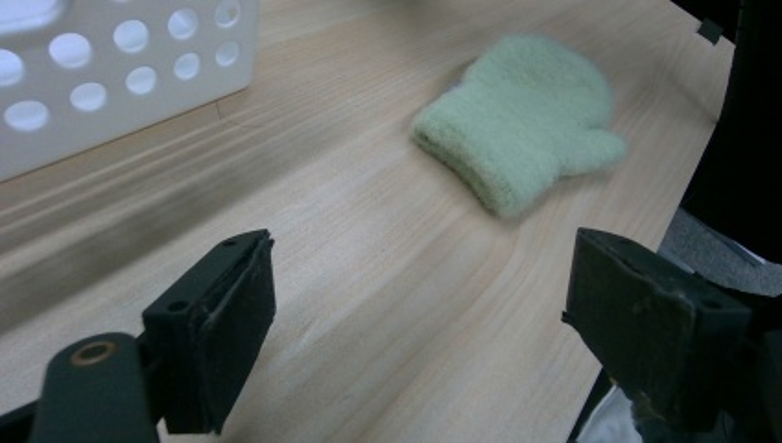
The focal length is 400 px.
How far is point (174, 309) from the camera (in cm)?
6.3
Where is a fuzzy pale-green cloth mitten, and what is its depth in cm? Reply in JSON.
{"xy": [511, 128], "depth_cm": 17.6}
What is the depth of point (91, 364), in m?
0.057
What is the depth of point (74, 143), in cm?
12.1
